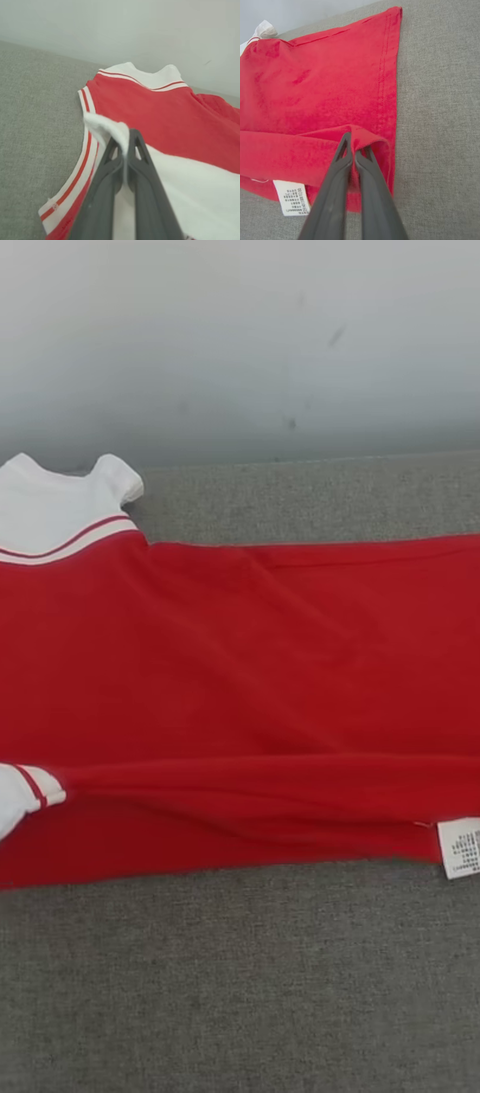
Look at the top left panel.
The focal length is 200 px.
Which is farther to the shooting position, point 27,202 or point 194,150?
point 194,150

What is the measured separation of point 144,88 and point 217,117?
11.3 centimetres

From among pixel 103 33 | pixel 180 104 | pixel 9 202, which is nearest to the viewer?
pixel 9 202

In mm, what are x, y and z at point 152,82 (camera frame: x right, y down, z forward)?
(54, -63, 326)

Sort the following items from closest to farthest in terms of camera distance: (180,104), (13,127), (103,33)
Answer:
(13,127)
(180,104)
(103,33)

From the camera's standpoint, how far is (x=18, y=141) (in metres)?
0.170

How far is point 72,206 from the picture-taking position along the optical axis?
0.467ft

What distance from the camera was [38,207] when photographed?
139 mm

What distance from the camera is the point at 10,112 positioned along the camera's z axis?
188 millimetres

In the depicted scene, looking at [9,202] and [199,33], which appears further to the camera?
[199,33]

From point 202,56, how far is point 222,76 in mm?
101

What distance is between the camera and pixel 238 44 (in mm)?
472

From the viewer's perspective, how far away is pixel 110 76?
0.906 feet

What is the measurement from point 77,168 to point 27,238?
6.2 centimetres

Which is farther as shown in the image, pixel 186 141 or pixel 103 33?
pixel 103 33

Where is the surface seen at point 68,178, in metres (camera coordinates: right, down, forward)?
(-0.043, 0.049, 0.160)

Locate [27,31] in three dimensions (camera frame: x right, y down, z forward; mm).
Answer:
(-187, -180, 396)

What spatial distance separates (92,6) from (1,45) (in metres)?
0.191

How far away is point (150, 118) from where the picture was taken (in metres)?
0.239

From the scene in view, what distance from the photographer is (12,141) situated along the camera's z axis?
168 millimetres

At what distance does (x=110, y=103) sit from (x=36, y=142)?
3.74 inches

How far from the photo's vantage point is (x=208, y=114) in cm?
26.7

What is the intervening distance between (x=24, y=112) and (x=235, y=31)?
48.9 centimetres
